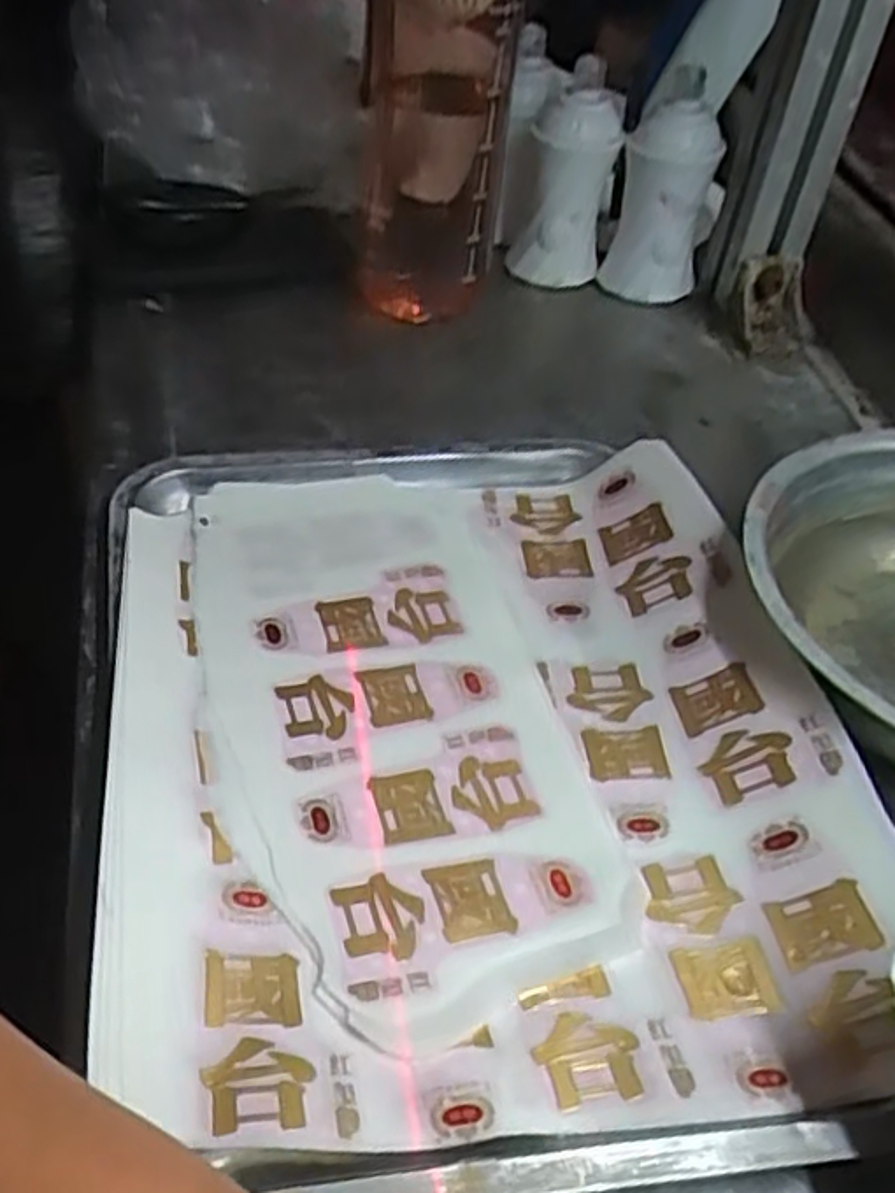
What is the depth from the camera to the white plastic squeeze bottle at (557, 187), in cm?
62.1
